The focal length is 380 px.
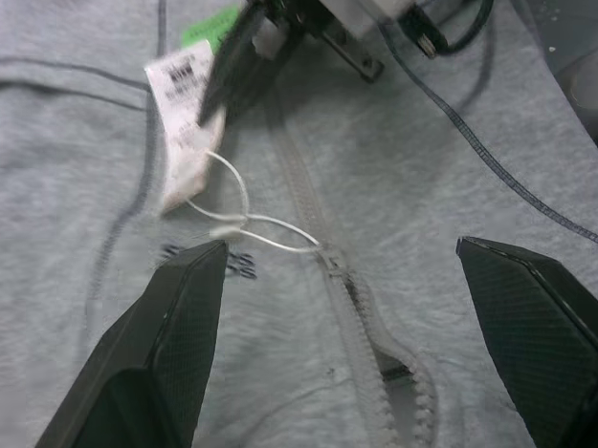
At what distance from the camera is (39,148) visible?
18.6 cm

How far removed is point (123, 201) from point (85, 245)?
26mm

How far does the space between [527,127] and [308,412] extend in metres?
0.168

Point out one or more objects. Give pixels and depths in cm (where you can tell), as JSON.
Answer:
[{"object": "white string", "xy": [245, 217]}, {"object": "zip slider", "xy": [333, 257], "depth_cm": 15.8}]

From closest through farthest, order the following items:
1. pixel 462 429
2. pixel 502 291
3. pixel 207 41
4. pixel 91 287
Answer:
pixel 502 291 < pixel 462 429 < pixel 91 287 < pixel 207 41

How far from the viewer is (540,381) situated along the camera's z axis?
0.069 meters

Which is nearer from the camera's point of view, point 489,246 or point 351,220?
point 489,246

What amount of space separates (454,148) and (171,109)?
14.8cm

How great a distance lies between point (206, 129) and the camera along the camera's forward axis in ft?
0.638

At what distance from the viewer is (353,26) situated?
15.6cm

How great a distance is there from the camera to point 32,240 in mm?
165

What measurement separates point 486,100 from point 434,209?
0.073 meters

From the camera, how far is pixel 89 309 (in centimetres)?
15.4

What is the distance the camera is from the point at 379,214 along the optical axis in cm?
17.1

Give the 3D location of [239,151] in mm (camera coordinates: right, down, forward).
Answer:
(-31, -38, 196)

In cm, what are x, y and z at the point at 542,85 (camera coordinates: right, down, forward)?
(12.6, -7.2, 19.4)

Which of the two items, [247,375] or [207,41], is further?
[207,41]

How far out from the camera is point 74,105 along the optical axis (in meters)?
0.209
